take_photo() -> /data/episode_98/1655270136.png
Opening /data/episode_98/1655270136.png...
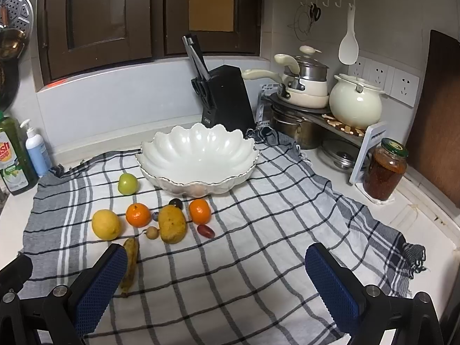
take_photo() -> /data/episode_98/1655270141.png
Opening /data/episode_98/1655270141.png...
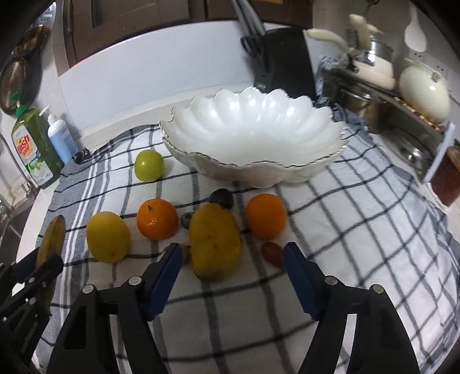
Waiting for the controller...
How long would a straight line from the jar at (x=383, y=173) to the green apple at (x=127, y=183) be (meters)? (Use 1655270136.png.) ~0.600 metres
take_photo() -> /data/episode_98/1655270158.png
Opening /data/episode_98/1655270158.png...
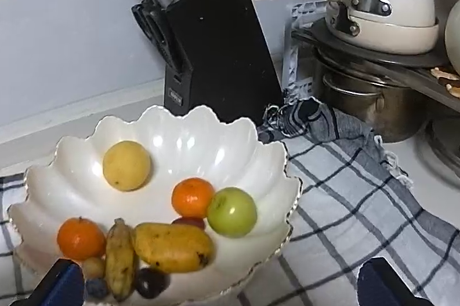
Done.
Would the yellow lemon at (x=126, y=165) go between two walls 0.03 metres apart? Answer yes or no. no
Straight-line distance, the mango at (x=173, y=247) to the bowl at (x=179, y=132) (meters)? Straight line: 0.177 metres.
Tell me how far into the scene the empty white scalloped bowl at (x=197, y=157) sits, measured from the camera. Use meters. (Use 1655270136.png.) Close to 0.576 metres.
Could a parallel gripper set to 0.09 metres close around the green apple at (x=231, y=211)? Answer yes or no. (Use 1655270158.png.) yes
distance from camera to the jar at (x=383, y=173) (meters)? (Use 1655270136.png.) It's roughly 0.407 metres from the lens.
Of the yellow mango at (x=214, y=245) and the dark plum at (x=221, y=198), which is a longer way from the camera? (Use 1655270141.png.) The dark plum is farther.
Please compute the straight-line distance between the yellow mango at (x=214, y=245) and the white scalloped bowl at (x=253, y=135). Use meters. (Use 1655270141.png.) They're about 0.239 metres apart.
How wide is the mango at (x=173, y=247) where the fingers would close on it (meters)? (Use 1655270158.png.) 0.045 metres or so.
